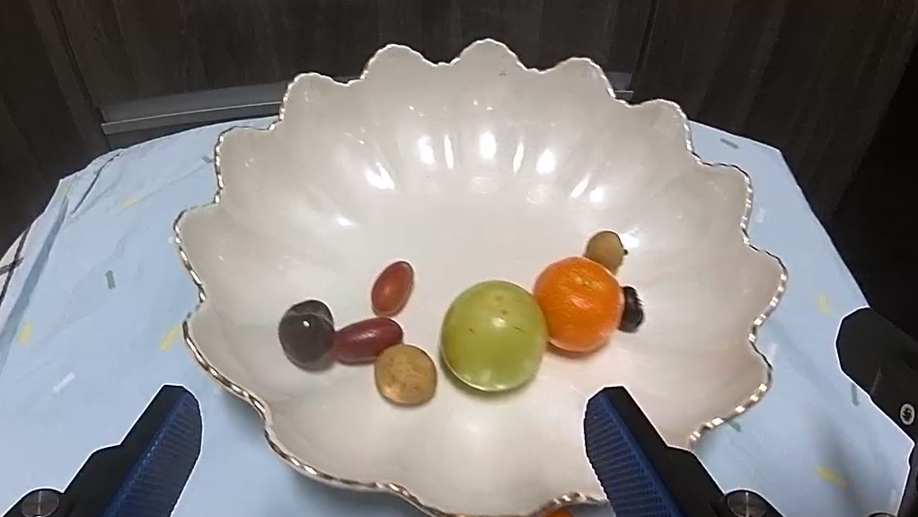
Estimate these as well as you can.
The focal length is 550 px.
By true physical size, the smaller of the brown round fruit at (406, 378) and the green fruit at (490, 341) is the brown round fruit.
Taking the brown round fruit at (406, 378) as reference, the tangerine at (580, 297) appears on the right side in the photo.
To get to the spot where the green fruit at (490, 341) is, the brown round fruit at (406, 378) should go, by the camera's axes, 35 mm to the right, 17 mm up and 6 mm back.
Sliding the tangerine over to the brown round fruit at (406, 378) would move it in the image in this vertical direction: down.
